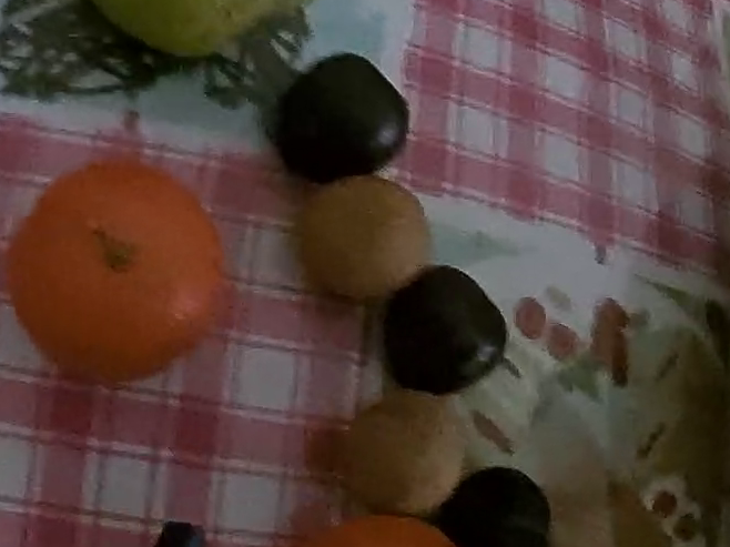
Prompt: If someone accidentally deleted half the image and the orange located at (115,261) vanished, which half went, right or left?
Response: Left

Prompt: Looking from the camera, should the label 'the orange located at (115,261) is on the left of the dark fruit located at (443,325)' be rejected?
Response: No

